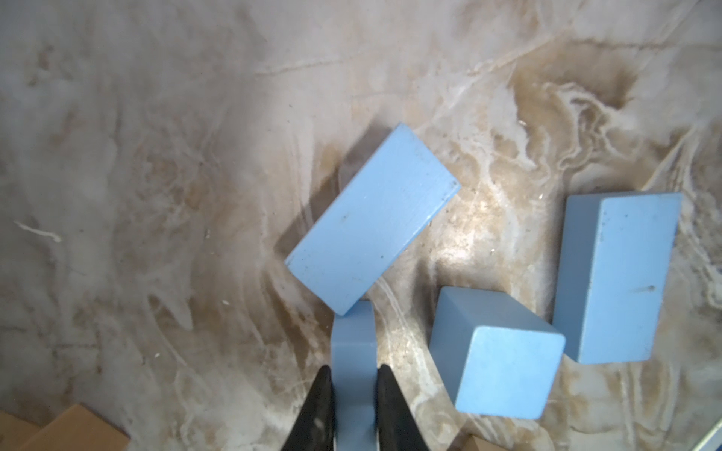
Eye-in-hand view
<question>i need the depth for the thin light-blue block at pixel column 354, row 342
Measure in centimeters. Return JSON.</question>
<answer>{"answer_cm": 7.7}</answer>
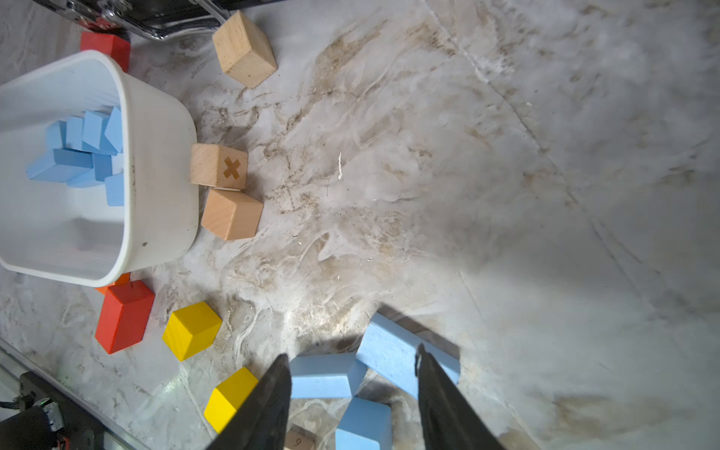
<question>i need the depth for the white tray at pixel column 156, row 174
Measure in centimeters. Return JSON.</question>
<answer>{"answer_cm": 18.8}</answer>
